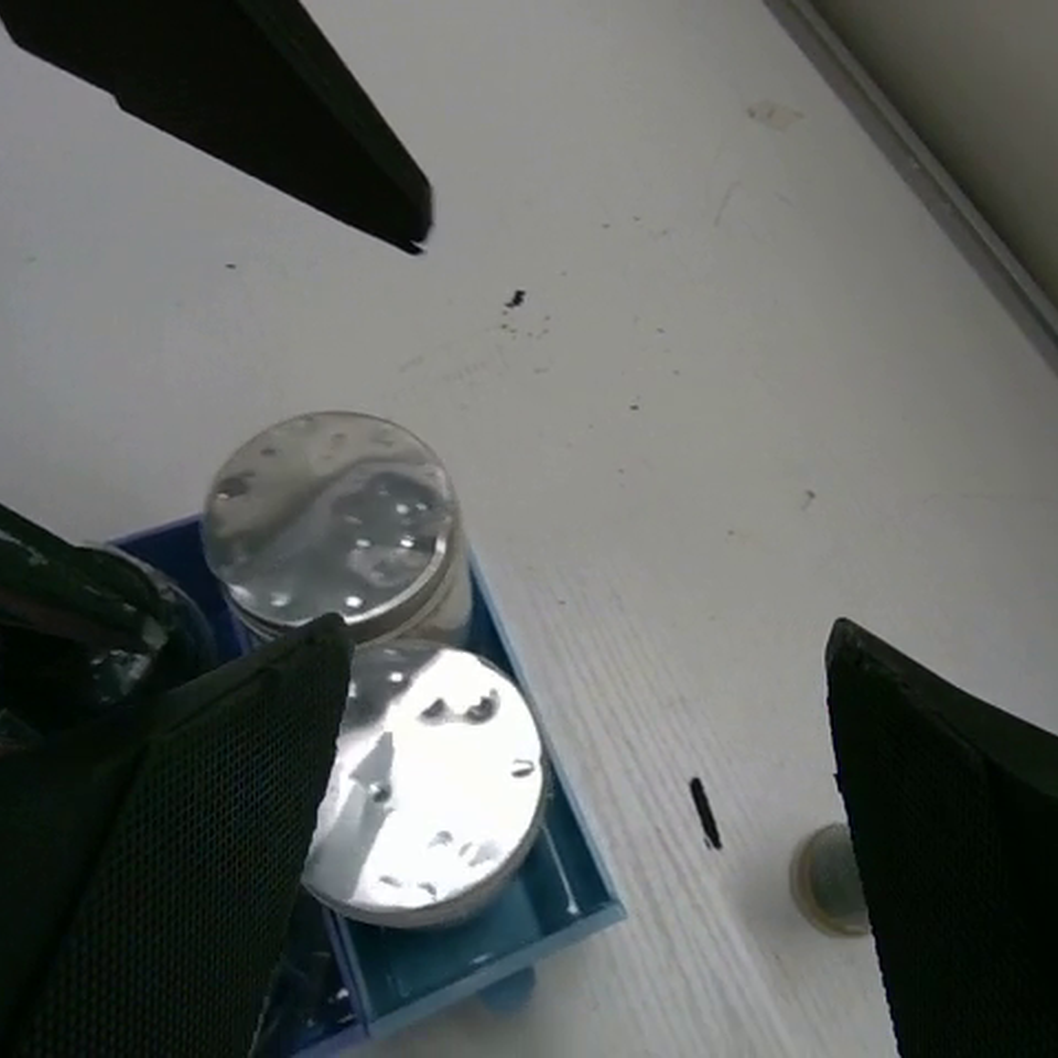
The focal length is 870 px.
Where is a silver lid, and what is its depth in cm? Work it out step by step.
Position in the image: (433, 803)
Opposite edges: (404, 926), (468, 653)
Span in the image = sqrt((468 - 404)^2 + (926 - 653)^2) = 280 px
Actual span: about 5.6 cm
Distance = focal length * actual span / span in the image = 870 * 5.6 / 280 = 17.4 cm
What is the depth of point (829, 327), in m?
0.45
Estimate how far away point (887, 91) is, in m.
0.58
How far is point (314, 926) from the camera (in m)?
0.23
